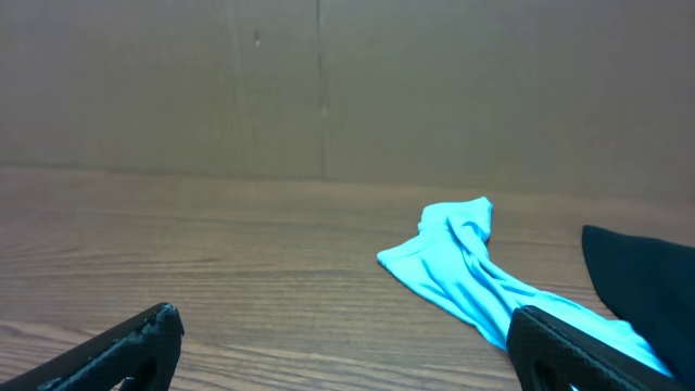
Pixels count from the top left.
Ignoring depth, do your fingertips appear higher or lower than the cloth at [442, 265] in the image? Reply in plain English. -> In the image, the fingertips appear lower than the cloth at [442, 265].
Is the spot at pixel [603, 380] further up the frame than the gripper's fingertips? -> No.
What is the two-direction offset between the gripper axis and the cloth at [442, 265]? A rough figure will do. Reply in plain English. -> You'd move 0.11m to the right and 0.16m down.
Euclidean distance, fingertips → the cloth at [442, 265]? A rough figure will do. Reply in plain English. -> The gap is 0.31m.
